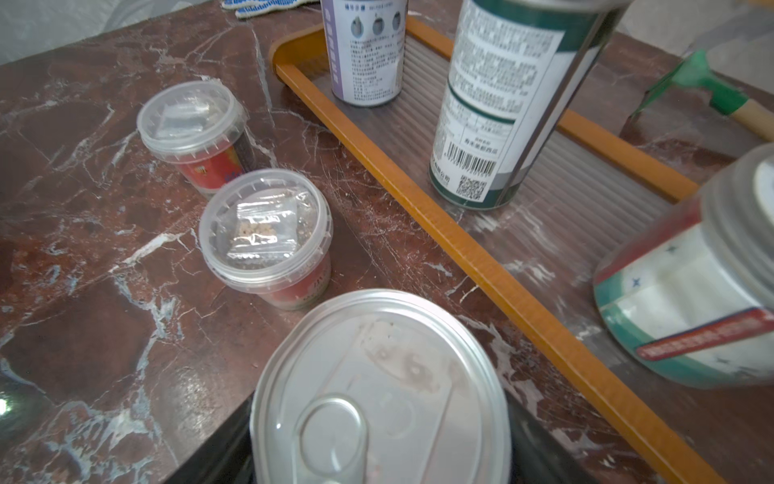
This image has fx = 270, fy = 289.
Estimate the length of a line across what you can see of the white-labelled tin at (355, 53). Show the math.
True span ≈ 6.9 cm
Opposite edges: (327, 53), (403, 53)
Span in pixels = 403 - 327 = 76 px
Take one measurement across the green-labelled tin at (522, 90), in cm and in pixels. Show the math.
True span ≈ 6.6 cm
Opposite edges: (454, 49), (560, 113)
Span in pixels = sqrt((560 - 454)^2 + (113 - 49)^2) = 124 px
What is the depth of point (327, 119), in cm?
25.3
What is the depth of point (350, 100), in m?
0.270
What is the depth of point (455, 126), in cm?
17.0
